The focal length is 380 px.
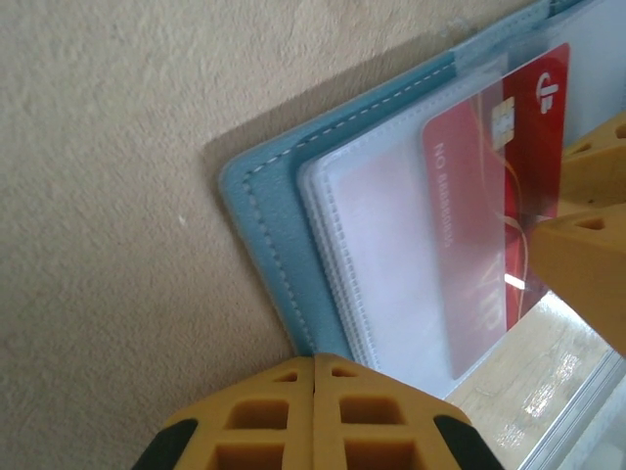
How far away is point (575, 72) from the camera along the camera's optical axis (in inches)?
4.29

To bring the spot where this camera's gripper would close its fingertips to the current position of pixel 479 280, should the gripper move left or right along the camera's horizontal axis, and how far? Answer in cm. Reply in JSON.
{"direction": "right", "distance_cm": 4.7}

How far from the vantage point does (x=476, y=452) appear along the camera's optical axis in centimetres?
5.4

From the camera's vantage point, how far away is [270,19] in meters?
0.064

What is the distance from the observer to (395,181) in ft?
0.260

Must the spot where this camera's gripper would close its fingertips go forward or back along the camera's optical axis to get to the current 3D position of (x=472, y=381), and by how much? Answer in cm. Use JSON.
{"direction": "forward", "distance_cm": 6.3}

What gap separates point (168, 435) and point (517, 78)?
0.338 feet

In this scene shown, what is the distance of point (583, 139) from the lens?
0.120m

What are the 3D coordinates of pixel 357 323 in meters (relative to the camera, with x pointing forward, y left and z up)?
(0.087, -0.011, -0.021)

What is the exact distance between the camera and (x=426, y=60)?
0.086m

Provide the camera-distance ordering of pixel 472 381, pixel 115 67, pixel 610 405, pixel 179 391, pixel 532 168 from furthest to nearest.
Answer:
pixel 610 405, pixel 472 381, pixel 532 168, pixel 179 391, pixel 115 67

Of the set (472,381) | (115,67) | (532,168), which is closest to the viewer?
(115,67)

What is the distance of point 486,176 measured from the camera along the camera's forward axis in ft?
0.309

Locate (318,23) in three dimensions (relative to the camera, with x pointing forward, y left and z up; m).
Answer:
(0.069, -0.002, 0.038)

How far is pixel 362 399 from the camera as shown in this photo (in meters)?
0.072

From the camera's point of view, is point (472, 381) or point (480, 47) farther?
point (472, 381)

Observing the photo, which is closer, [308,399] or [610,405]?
[308,399]

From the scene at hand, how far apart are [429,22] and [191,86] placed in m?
0.056

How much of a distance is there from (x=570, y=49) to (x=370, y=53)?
64mm

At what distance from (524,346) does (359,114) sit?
0.157 m

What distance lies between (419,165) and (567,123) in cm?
7.0

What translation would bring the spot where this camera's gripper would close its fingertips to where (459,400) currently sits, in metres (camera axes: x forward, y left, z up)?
(0.062, -0.061, -0.035)

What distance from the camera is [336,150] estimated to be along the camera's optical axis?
0.070 metres

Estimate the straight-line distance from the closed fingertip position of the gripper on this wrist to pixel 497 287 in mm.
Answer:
62

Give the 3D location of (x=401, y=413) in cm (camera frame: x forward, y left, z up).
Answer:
(6.6, -1.6, -3.1)

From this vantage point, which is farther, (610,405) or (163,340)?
(610,405)

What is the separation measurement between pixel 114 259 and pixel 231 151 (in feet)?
0.088
